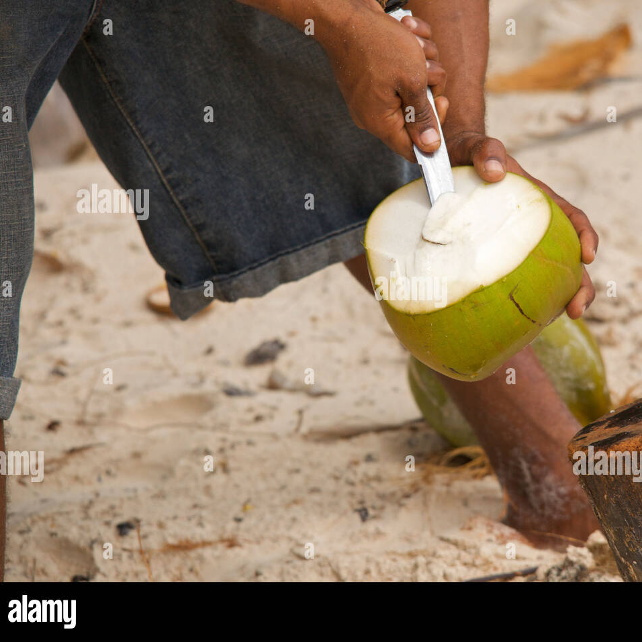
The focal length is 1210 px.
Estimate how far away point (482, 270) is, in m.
0.941
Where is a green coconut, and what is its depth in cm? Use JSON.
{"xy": [471, 270], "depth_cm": 94.3}
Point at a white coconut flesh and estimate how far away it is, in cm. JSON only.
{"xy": [452, 238], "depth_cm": 96.0}
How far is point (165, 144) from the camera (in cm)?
113.7
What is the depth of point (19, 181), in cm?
100.1
